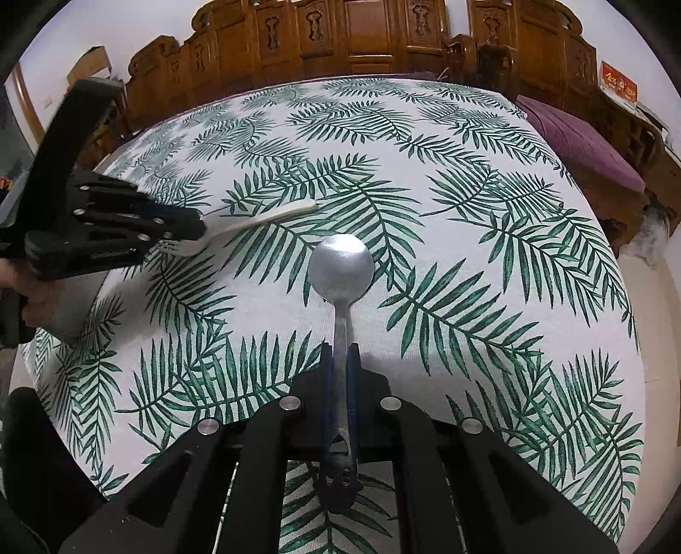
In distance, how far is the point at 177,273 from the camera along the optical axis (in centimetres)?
20.1

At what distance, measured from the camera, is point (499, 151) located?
246 mm

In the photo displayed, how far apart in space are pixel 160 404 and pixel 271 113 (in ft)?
1.555

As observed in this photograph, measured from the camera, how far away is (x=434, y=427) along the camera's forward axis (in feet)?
0.239

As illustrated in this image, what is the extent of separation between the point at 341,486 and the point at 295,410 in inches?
1.33

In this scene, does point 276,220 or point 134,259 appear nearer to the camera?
point 134,259

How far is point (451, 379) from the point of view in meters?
0.129

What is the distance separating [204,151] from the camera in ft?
1.135

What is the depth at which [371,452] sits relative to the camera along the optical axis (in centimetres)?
6.7

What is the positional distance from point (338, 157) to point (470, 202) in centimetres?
14.6

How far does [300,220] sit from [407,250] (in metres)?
0.091

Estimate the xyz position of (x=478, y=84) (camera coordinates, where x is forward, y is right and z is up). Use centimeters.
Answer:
(44.5, 35.6, 51.8)

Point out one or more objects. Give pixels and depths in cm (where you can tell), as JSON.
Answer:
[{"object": "metal spoon", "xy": [340, 264], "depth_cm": 16.3}, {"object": "table", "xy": [468, 298], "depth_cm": 15.3}, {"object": "purple cushioned bench", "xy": [583, 141]}]

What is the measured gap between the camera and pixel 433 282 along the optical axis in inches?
6.41

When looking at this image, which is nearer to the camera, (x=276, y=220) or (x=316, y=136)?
(x=276, y=220)

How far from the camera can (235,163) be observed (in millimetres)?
290

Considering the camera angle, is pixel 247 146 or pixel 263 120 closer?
pixel 247 146

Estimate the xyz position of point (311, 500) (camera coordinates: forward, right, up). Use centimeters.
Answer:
(10.3, -1.4, -11.0)
